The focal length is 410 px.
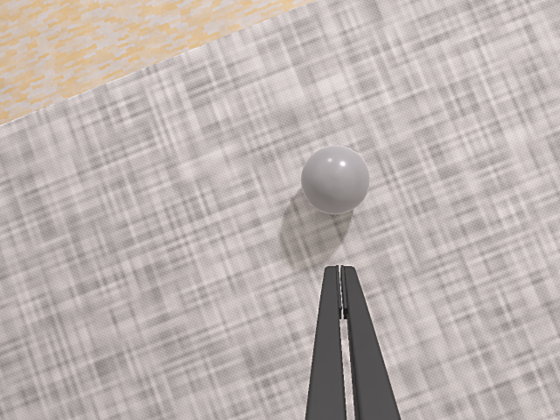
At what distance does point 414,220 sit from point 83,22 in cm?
118.9

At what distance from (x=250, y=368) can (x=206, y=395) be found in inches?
1.26

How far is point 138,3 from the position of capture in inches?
44.18

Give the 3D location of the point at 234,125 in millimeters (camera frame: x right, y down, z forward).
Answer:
(-28, -54, 263)

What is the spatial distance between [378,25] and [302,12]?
0.162ft

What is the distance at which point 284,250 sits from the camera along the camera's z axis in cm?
25.5

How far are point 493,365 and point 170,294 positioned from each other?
20.3cm

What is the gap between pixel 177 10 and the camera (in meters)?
1.11

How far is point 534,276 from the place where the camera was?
0.779 feet

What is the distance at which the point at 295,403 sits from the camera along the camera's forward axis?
0.25 meters

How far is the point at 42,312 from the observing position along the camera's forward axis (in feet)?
0.89

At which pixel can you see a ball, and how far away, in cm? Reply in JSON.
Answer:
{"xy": [335, 179], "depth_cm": 21.4}

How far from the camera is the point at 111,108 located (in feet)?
0.89

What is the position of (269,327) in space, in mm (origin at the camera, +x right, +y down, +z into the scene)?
(-6, 73, 254)

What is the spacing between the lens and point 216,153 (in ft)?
0.86
